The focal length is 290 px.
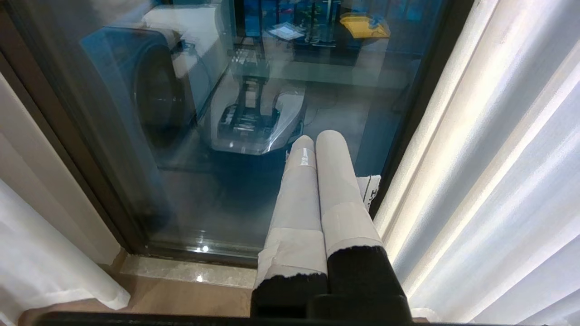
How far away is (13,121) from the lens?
707 millimetres

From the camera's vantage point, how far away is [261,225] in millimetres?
1116

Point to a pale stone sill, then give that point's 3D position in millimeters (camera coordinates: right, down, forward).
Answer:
(186, 271), at (-454, 462, 1242)

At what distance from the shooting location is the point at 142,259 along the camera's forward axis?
1298 millimetres

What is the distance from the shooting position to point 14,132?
0.715 m

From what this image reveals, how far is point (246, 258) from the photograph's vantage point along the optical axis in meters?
1.237

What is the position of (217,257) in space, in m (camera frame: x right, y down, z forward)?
(-0.320, 0.405, 1.253)

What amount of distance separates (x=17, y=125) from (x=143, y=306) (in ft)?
2.648

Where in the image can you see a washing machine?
[149,90]

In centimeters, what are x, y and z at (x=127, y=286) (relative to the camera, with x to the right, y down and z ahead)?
(-69.4, 51.7, 121.5)

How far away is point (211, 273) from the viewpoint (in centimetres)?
123.1

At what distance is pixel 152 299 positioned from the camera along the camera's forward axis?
1179 mm

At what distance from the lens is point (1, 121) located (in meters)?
0.684
